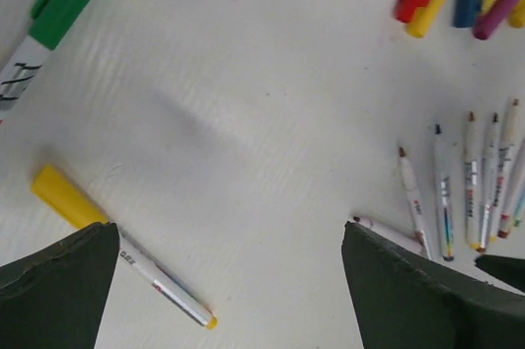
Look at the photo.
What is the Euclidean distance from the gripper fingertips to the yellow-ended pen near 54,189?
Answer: 8.3 cm
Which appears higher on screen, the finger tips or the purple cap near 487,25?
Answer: the purple cap near 487,25
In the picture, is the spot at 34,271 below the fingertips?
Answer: yes
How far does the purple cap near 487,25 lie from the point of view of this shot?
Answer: 24.6 cm
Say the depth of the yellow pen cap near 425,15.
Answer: 22.0 cm
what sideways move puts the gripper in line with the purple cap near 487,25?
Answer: right: 16.5 cm
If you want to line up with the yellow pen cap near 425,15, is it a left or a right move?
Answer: right
